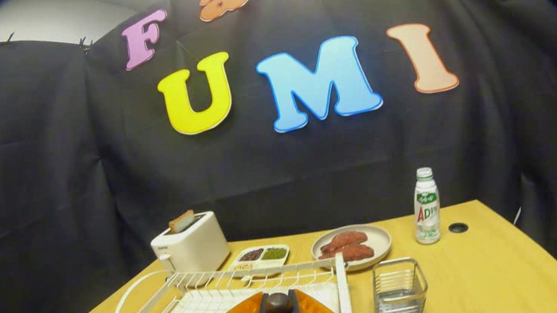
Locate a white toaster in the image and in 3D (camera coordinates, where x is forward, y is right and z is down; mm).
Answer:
[190, 244], at (532, -214, 235)

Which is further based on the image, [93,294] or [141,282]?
[93,294]

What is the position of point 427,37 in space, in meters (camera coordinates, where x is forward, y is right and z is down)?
(0.593, 0.466, -0.469)

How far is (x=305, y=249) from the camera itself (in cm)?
61.9

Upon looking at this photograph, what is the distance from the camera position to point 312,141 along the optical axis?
0.725 metres

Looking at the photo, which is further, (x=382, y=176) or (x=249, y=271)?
(x=382, y=176)

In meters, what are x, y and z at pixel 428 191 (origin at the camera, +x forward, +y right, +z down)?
(0.447, 0.317, 0.072)

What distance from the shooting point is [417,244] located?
476 millimetres

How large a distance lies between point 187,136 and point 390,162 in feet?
2.171

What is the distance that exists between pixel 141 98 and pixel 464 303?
3.843ft

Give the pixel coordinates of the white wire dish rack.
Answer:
[181,306]

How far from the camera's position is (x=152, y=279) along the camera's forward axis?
0.607 m

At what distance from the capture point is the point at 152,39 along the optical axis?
82.9 centimetres

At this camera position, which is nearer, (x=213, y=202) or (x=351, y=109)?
(x=351, y=109)

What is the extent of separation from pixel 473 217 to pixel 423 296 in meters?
0.440

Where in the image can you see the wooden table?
(497, 306)

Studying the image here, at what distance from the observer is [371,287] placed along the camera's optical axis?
378 mm

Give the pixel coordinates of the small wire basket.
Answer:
(400, 293)

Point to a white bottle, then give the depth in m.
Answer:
(427, 206), 0.450 m

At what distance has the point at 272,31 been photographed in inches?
28.50

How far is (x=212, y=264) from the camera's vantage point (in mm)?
585

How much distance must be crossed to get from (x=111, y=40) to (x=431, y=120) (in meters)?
1.407
